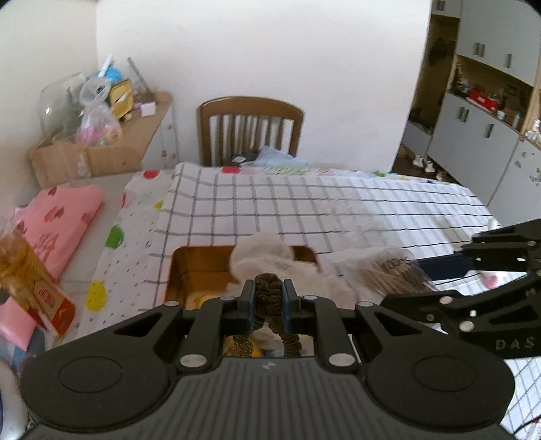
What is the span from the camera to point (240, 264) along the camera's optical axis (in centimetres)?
26.4

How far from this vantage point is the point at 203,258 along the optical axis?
319mm

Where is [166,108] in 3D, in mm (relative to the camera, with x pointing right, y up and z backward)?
(-395, 456, -855)

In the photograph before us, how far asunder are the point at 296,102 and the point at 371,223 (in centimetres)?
86.1

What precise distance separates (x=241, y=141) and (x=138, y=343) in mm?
1146

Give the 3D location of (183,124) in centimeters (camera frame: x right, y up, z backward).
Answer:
(-39.4, 46.8, -106.4)

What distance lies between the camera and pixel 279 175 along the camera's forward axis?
1.832 feet

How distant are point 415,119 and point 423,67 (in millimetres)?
732

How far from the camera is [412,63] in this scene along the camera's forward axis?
0.99 metres

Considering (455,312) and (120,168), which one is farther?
(120,168)

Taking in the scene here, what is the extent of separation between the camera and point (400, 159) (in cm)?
252.0

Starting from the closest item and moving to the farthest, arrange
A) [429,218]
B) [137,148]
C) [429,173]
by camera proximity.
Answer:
1. [429,218]
2. [137,148]
3. [429,173]

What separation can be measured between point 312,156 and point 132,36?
108.7 cm

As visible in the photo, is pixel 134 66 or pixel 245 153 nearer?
pixel 134 66

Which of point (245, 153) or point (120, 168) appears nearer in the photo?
point (120, 168)

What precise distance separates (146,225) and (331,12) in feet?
3.74

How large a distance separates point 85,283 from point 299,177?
1.561 ft

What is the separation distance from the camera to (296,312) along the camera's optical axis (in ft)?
0.33

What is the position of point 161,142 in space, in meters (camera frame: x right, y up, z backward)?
(-0.363, 0.284, -0.781)

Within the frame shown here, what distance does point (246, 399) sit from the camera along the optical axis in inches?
1.75

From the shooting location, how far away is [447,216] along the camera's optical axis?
1.700 ft

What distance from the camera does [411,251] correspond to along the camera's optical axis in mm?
417

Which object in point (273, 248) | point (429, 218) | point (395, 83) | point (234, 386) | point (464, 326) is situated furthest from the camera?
point (395, 83)
